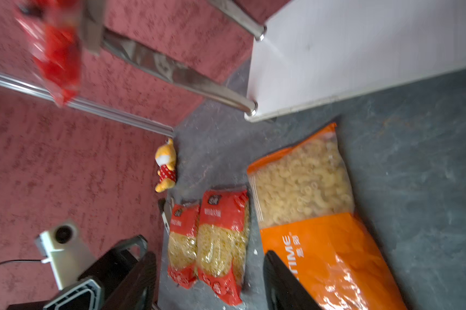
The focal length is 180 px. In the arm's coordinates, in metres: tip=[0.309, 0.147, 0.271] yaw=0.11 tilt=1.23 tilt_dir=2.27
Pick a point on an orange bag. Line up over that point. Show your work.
Orange bag: pixel (325, 245)
Going straight down, the gripper lands at: (376, 251)
Gap right in the image ≈ -0.046 m
Gap up in the image ≈ 0.007 m
Image right, in the arm's axes = (cos(yaw), sin(yaw)) = (cos(0.11), sin(0.11)) = (0.994, 0.110)
Image up, in the arm's axes = (-sin(yaw), cos(yaw)) = (-0.110, 0.994)
Move = gap right × image right + gap up × image up = -0.046 × (0.994, 0.110) + 0.007 × (-0.110, 0.994) = (-0.046, 0.002) m
Goal = tip + move = (0.309, 0.147) + (-0.046, 0.002) = (0.263, 0.149) m
Length of the move = √((-0.046)² + 0.002²) = 0.046 m
Already lined up (within 0.02 m)? 0.046 ≥ 0.02, so no
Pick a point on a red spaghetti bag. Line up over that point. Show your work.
Red spaghetti bag: pixel (225, 209)
Going straight down, the gripper lands at: (376, 251)
Gap right in the image ≈ -0.245 m
Gap up in the image ≈ 0.080 m
Image right, in the arm's axes = (cos(yaw), sin(yaw)) = (cos(0.11), sin(0.11)) = (0.994, 0.110)
Image up, in the arm's axes = (-sin(yaw), cos(yaw)) = (-0.110, 0.994)
Move = gap right × image right + gap up × image up = -0.245 × (0.994, 0.110) + 0.080 × (-0.110, 0.994) = (-0.252, 0.053) m
Goal = tip + move = (0.309, 0.147) + (-0.252, 0.053) = (0.057, 0.200) m
Length of the move = √((-0.252)² + 0.053²) = 0.258 m
Already lined up (within 0.02 m)? 0.258 ≥ 0.02, so no
